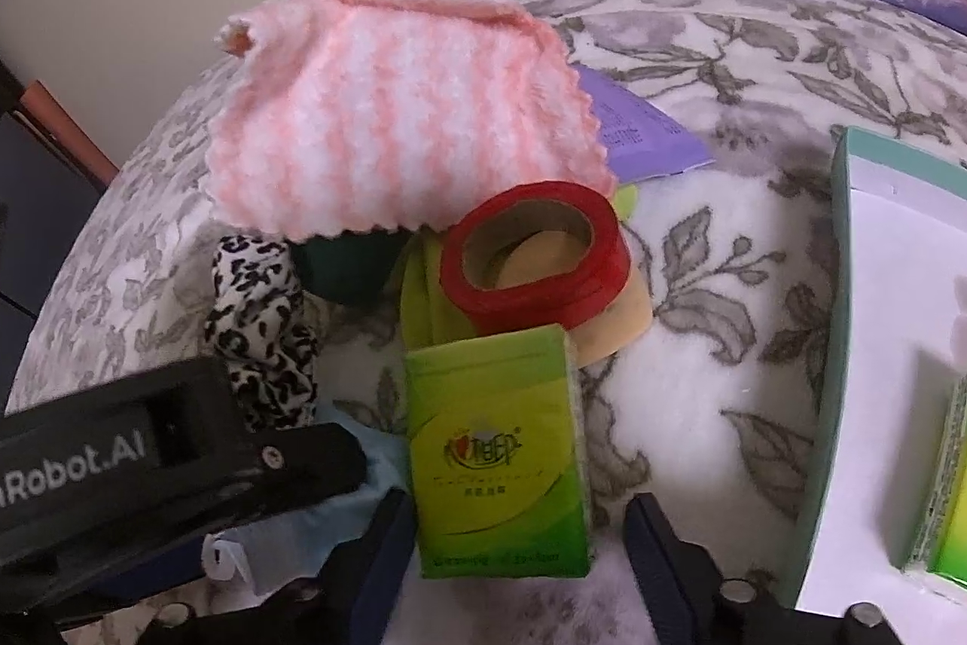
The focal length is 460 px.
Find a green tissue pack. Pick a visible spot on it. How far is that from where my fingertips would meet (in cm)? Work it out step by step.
Where the fingertips would meet: pixel (518, 505), depth ~ 12.9 cm
Green tissue pack: pixel (492, 407), depth ~ 11.5 cm
Forward = object depth - fingertip depth = 11.5 - 12.9 = -1.4 cm
Right of the fingertips ~ -0.7 cm
Down from the fingertips ~ -2.9 cm
Distance = sqrt(forward**2 + right**2 + down**2) = sqrt((-1.4)**2 + (-0.7)**2 + (-2.9)**2) = 3.3 cm
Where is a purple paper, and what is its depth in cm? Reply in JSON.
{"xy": [647, 145], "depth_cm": 15.2}
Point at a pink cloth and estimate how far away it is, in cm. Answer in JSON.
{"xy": [387, 108], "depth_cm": 13.5}
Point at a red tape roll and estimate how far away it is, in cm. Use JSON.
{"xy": [500, 223], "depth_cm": 14.9}
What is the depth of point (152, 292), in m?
0.255
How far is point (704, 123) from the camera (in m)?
0.174
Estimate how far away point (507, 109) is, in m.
0.145
